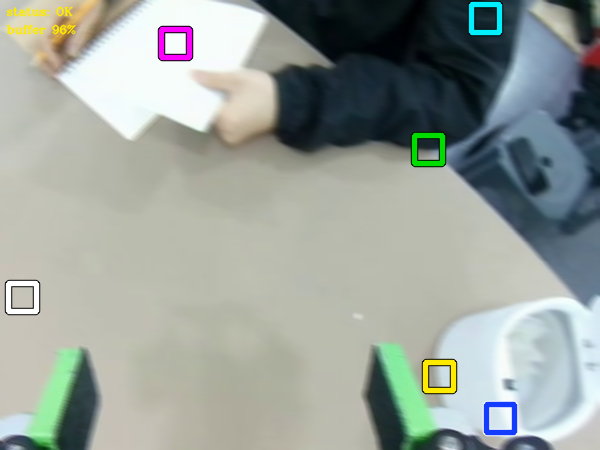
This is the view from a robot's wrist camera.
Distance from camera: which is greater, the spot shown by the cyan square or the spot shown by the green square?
The spot shown by the green square.

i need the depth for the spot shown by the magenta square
575 mm.

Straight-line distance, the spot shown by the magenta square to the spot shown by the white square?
358 mm.

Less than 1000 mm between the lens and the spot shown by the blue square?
Yes.

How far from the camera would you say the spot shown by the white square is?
475 mm.

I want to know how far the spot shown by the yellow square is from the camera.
508 mm.

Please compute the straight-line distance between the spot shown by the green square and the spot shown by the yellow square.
272 mm.

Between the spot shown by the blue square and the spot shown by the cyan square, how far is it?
419 mm.

